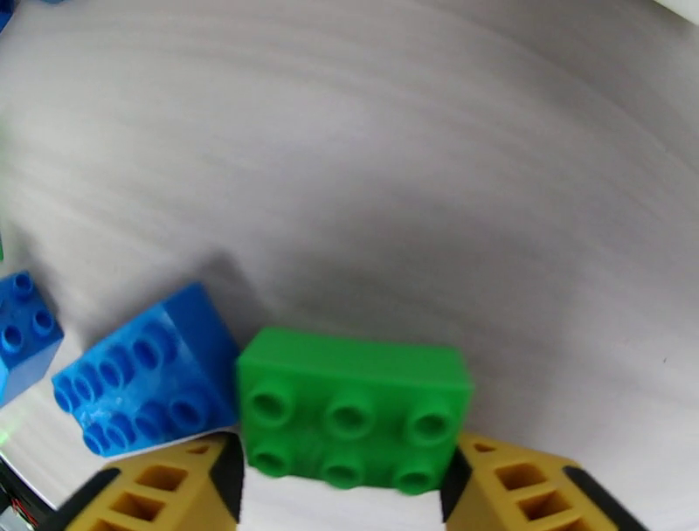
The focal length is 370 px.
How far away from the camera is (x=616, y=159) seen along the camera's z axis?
69 mm

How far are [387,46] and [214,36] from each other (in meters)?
0.042

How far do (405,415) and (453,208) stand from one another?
0.044 m

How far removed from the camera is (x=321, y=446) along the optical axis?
71 millimetres

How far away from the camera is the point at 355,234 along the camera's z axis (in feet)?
0.264

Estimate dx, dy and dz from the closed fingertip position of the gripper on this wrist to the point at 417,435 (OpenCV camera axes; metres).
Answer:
(0.011, -0.016, -0.023)

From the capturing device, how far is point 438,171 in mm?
75

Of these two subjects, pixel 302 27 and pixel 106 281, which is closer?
pixel 302 27

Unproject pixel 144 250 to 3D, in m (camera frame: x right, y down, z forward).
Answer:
(-0.054, -0.005, 0.087)

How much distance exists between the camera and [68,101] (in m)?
0.079

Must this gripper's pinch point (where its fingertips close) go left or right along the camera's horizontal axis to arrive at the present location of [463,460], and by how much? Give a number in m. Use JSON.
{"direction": "right", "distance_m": 0.024}

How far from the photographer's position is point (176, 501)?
2.13 inches

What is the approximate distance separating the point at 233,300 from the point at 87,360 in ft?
0.148

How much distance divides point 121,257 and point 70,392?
45 millimetres

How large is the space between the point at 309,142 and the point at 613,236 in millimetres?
77

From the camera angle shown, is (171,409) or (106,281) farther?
(106,281)

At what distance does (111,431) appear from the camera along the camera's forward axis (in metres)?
0.078

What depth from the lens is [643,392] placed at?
8.2 cm

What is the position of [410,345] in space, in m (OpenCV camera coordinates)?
(0.014, 0.018, 0.084)

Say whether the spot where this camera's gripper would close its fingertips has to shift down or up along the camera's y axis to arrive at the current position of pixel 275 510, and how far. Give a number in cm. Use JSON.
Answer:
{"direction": "down", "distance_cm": 3.6}

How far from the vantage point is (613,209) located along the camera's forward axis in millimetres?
72

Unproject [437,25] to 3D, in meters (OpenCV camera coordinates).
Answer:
(0.020, -0.055, 0.067)

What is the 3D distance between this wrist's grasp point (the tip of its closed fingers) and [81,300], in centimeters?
9.6

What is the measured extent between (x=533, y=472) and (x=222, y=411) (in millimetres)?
71
